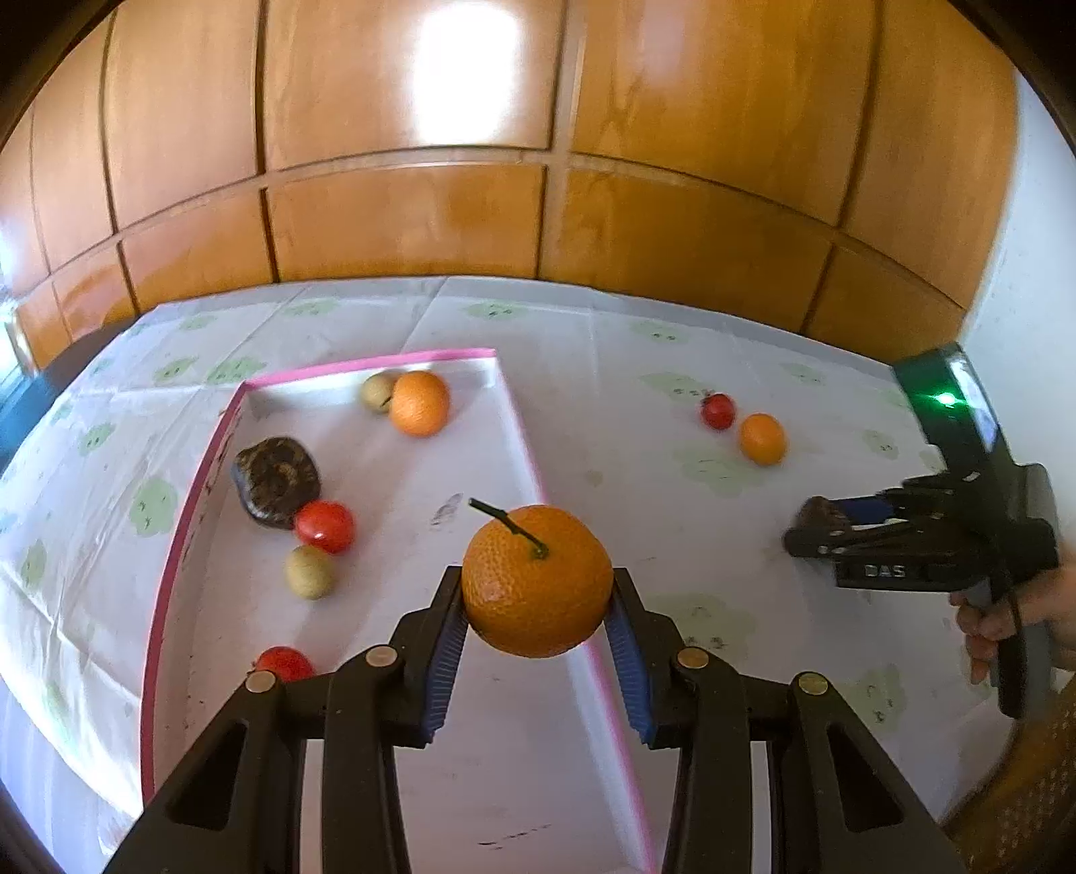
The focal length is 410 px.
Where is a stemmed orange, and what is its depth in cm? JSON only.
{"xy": [536, 579], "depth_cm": 9.5}
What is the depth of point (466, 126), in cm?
33.2
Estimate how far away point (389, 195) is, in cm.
39.0
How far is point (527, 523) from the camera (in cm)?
10.5
